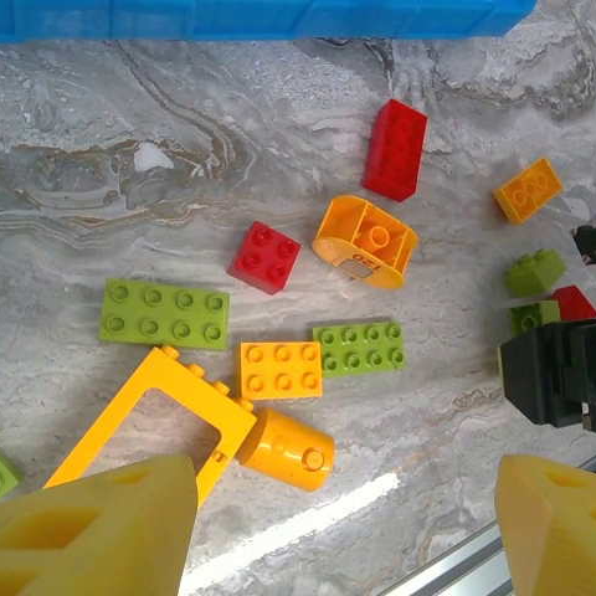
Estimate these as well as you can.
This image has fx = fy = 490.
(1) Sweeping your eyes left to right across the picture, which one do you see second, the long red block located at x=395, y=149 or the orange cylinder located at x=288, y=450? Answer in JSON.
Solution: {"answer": "the long red block"}
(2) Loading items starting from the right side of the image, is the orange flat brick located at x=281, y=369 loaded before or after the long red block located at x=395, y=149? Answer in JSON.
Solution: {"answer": "after"}
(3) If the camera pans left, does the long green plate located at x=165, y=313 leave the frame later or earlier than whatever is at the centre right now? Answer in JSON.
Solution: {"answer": "later"}
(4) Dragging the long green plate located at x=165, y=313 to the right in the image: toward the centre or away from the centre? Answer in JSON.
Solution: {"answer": "toward the centre"}
